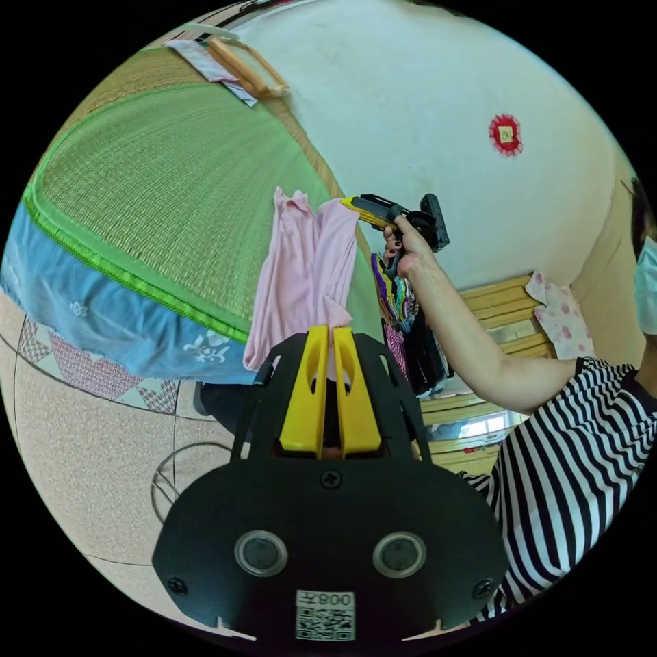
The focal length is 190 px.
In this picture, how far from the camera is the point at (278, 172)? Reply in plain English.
About 0.413 m from the camera.

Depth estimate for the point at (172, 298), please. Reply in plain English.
About 0.175 m.

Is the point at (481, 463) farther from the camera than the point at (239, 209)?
Yes.

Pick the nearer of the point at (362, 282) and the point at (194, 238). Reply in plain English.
The point at (194, 238) is nearer the lens.

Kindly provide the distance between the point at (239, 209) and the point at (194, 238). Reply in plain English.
About 0.118 m.

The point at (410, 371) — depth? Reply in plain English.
Around 1.473 m.

